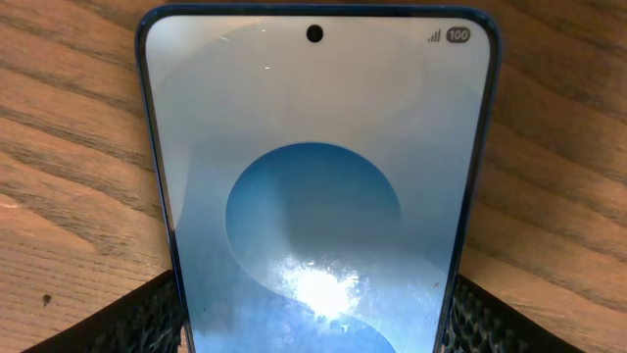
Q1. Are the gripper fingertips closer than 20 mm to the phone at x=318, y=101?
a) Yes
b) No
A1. b) No

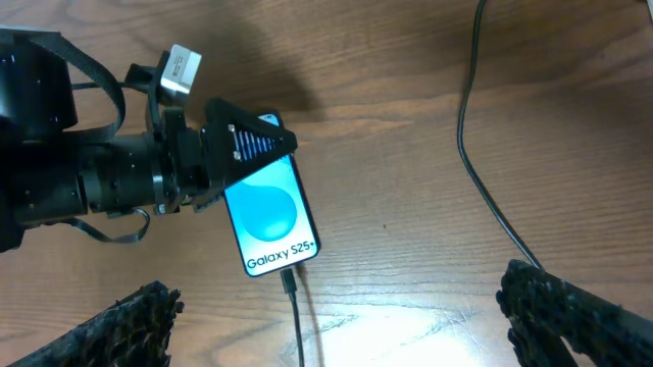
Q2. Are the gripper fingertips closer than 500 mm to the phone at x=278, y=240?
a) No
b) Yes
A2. b) Yes

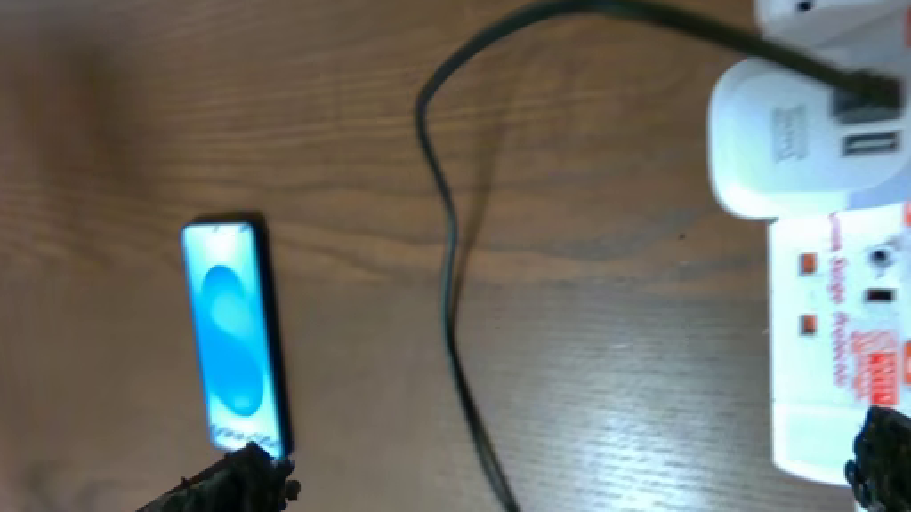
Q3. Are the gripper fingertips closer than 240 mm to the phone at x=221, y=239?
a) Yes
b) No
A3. b) No

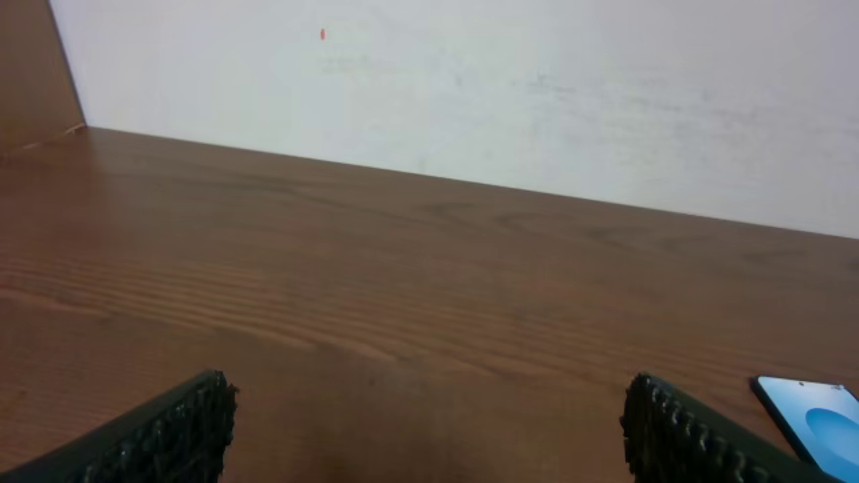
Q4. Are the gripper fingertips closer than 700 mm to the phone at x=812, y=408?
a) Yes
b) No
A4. a) Yes

